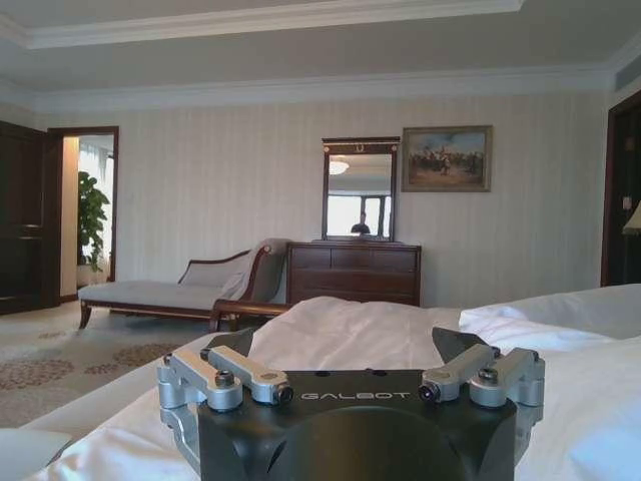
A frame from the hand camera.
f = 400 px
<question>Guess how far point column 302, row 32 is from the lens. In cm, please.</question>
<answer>Approximately 296.5 cm</answer>
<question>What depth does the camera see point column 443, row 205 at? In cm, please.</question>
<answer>Approximately 362.3 cm</answer>
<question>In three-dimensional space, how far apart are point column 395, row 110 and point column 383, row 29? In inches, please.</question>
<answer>Approximately 35.5 in</answer>
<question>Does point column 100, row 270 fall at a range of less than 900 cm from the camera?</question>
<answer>Yes</answer>
